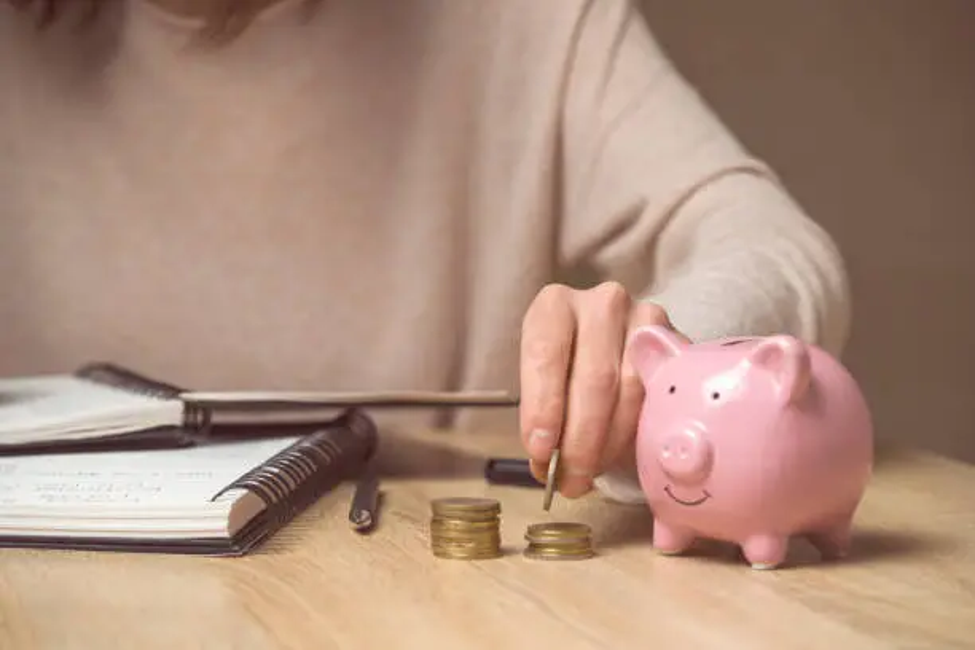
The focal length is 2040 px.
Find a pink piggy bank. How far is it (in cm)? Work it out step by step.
Location: (751, 445)
Endpoints: (633, 362), (856, 509)
Size in pixels = sqrt((856 - 633)**2 + (509 - 362)**2) = 267 px
Physical size ~ 9.1 cm
Depth = focal length * physical size / size in pixels = 2040 * 9.1 / 267 = 69.5 cm
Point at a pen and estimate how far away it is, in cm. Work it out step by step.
Location: (365, 504)
Endpoints: (360, 532), (370, 472)
Size in pixels = sqrt((370 - 360)**2 + (532 - 472)**2) = 61 px
Physical size ~ 2.4 cm
Depth = focal length * physical size / size in pixels = 2040 * 2.4 / 61 = 80.3 cm
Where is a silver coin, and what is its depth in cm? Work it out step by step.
Location: (552, 480)
Endpoints: (545, 510), (556, 450)
Size in pixels = sqrt((556 - 545)**2 + (510 - 450)**2) = 61 px
Physical size ~ 2.2 cm
Depth = focal length * physical size / size in pixels = 2040 * 2.2 / 61 = 73.6 cm
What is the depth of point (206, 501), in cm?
73.5
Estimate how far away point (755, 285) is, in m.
0.889
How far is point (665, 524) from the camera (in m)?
0.724
